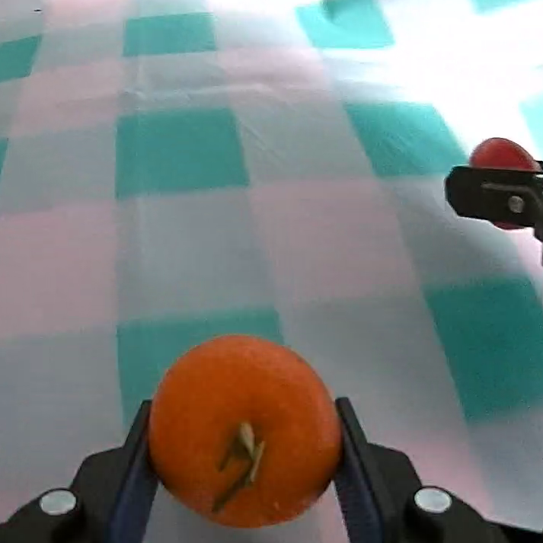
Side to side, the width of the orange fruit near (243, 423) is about four centimetres.
